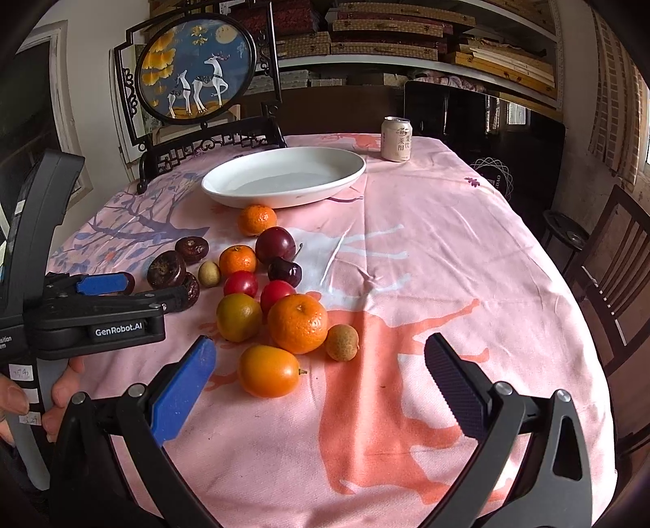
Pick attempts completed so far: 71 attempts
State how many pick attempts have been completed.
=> 71 attempts
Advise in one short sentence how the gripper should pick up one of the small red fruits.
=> Close the jaws slowly around its sides with light force so the soft fruit isn't crushed.
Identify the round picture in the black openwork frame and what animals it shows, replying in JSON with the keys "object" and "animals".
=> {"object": "decorative round panel", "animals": "white deer"}
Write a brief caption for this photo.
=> Assorted fruit on a pink tablecloth
Who is nearer to the camera, the tangerine @ (297, 323) or the cherry @ (284, 271)?
=> tangerine
